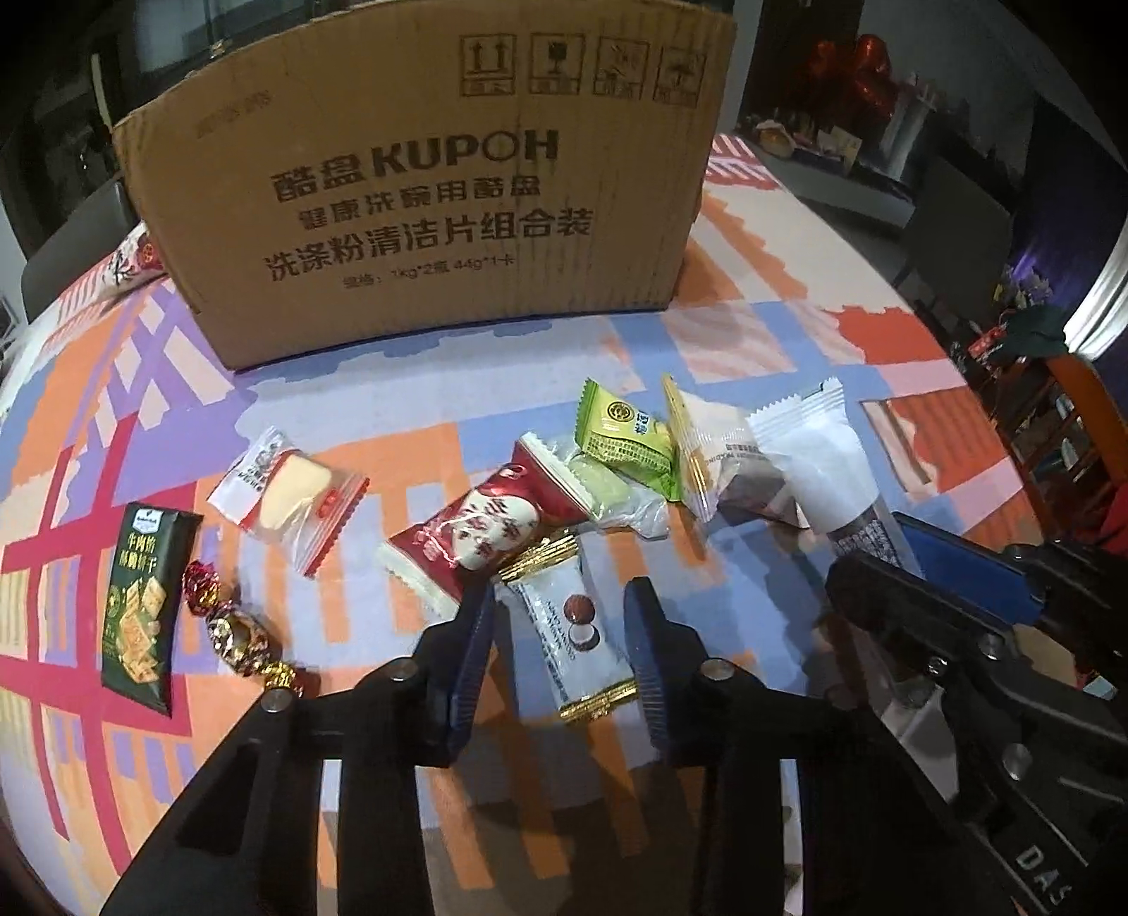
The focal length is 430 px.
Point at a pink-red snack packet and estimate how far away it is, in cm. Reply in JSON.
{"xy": [530, 497], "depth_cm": 13.1}
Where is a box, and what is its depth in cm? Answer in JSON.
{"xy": [374, 170], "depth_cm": 11.2}
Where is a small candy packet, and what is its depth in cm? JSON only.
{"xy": [280, 494], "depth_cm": 13.6}
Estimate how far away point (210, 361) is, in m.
0.18
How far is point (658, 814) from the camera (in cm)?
10.1
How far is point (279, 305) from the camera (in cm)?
14.9
